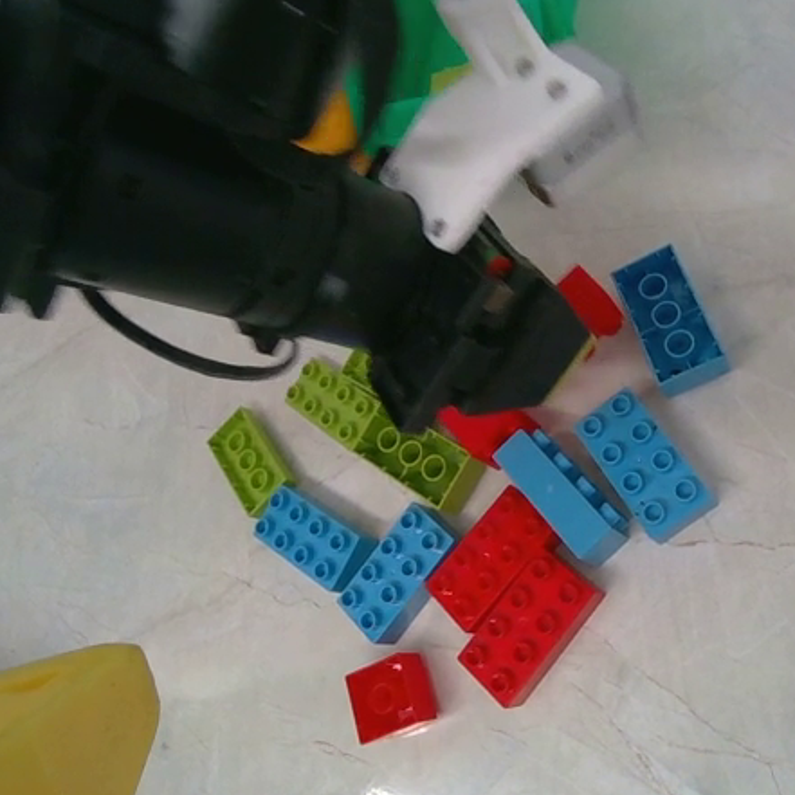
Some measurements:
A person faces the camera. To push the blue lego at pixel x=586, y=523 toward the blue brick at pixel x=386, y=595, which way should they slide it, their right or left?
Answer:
right
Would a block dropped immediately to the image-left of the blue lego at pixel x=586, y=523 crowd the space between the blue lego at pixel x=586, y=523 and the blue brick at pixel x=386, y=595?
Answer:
yes
